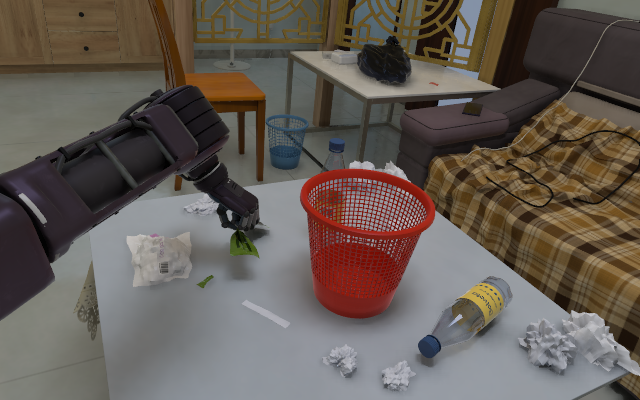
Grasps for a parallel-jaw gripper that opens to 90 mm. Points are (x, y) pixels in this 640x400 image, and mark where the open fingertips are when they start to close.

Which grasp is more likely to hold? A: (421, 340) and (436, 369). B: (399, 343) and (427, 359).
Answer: A

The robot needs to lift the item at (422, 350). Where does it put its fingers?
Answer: [[411, 346], [444, 358]]

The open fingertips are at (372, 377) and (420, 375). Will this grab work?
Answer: Yes

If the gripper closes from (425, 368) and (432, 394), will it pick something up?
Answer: No

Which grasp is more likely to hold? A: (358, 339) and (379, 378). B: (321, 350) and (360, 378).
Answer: B

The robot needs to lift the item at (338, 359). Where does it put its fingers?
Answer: [[326, 348], [361, 373]]

